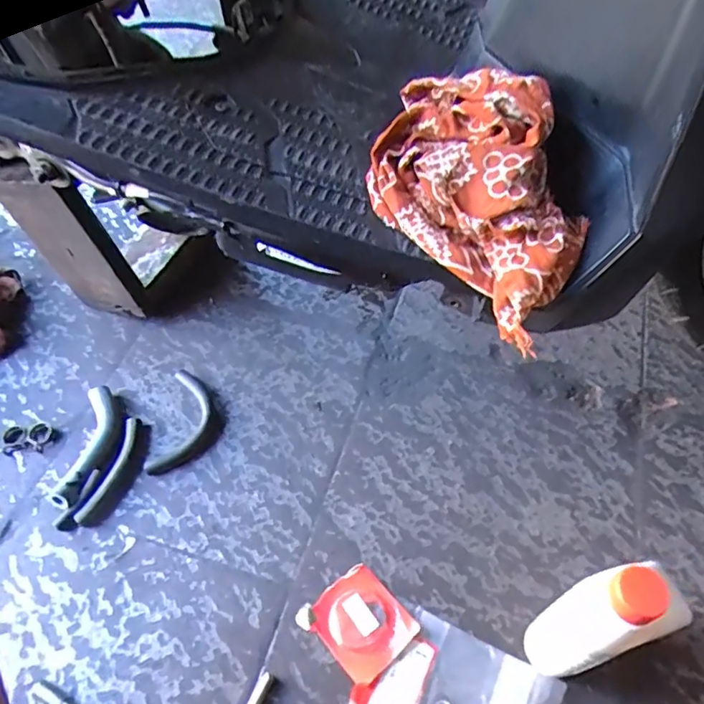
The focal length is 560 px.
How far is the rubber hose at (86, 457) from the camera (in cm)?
60.6
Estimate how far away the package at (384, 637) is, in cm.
50.1
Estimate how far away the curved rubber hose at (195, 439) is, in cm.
62.6
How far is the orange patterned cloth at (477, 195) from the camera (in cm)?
38.1
